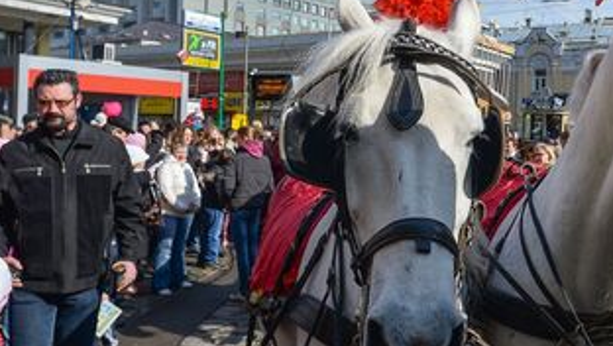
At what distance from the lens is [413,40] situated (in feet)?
6.89

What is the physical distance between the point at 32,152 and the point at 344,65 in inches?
88.2

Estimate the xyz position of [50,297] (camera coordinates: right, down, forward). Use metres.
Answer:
(-1.32, 0.65, 3.73)

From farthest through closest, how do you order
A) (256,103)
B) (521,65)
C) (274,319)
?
(521,65) → (256,103) → (274,319)

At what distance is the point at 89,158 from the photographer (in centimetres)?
383

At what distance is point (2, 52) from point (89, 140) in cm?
2302

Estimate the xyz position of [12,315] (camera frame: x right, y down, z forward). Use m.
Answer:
(-1.49, 0.73, 3.70)

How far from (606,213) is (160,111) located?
19702 millimetres

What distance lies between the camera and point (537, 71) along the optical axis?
127 ft

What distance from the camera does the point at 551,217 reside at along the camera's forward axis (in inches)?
96.7

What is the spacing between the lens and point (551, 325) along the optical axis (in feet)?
7.95

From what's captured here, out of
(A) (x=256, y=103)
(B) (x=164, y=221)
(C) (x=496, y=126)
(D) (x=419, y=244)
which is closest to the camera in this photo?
(D) (x=419, y=244)

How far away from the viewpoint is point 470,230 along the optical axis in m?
2.24

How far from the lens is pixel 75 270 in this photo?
147 inches

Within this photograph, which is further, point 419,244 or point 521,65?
point 521,65

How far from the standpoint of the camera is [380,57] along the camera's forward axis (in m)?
2.03

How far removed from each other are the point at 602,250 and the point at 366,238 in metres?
0.87

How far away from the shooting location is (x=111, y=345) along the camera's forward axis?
5.98 metres

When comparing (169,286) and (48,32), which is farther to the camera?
(48,32)

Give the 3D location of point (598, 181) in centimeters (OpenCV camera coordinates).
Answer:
(95, 3, 225)

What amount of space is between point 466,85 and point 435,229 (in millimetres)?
545

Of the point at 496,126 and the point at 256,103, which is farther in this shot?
the point at 256,103

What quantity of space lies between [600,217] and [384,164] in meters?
0.82
